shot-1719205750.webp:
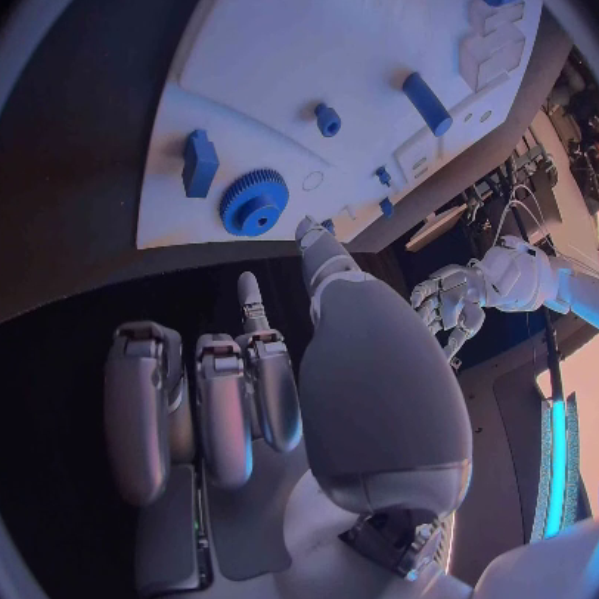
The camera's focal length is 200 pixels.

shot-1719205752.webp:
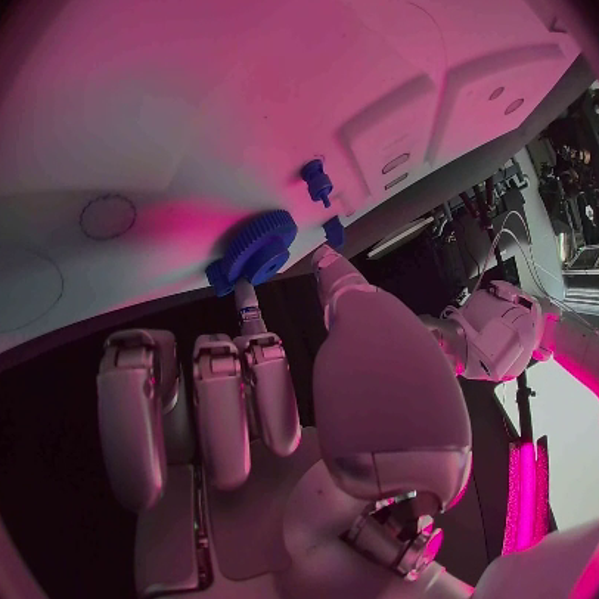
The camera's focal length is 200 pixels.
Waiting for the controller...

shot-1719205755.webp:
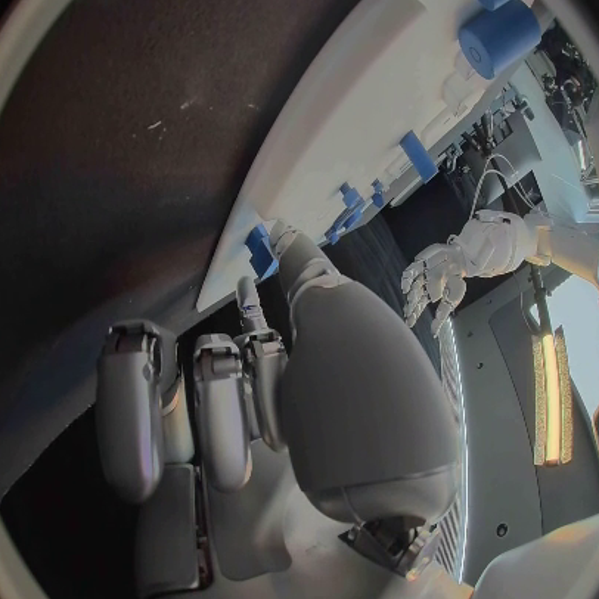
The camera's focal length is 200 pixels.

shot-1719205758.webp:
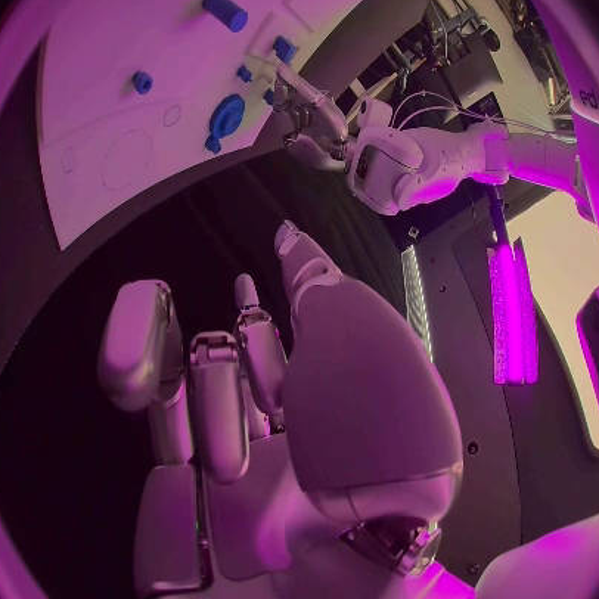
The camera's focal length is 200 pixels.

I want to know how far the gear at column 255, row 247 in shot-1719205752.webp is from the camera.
13.5 cm.
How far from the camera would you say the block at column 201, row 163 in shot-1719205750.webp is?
8.4 cm.
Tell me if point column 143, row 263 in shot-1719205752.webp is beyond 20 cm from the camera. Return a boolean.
False
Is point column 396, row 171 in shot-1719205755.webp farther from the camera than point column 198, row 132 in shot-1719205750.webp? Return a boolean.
True
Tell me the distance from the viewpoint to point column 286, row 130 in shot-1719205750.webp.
12.1 cm.
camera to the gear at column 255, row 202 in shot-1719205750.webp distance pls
15.1 cm.
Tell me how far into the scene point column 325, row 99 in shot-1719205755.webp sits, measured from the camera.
6.4 cm.
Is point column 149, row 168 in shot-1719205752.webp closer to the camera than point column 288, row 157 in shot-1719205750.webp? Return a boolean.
True
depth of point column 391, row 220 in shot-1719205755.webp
252.3 cm.
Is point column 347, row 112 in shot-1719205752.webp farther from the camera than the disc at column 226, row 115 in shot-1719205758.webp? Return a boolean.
False
